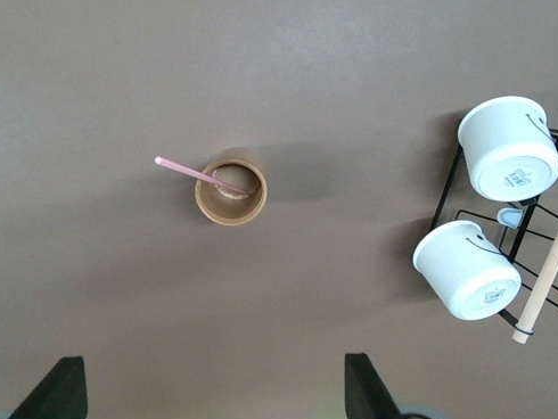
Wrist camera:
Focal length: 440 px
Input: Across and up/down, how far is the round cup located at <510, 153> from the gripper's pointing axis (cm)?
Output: Go 28.7 centimetres to the right and 7.5 centimetres up.
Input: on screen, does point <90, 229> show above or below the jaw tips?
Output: Point <90, 229> appears above the jaw tips in the picture.
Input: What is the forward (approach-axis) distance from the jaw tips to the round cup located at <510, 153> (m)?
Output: 0.296 metres in the pointing direction.
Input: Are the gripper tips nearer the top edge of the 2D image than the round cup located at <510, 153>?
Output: No.
